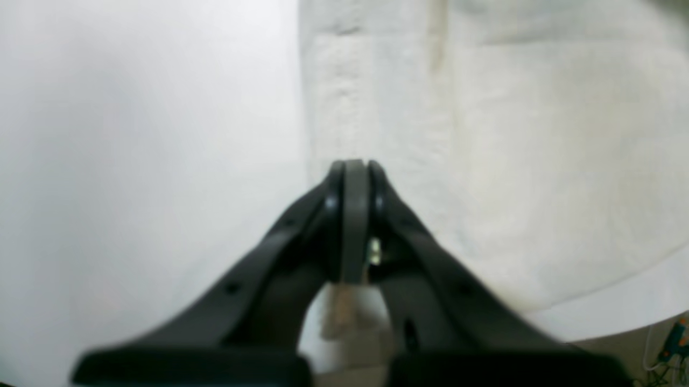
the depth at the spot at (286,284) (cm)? 7.4 centimetres.
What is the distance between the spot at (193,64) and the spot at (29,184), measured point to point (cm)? 8.3 centimetres.
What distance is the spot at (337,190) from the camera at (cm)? 9.6 centimetres.
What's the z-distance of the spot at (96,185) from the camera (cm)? 12.0 centimetres.
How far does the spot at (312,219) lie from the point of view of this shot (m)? 0.089 metres.
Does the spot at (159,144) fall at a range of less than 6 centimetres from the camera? No.
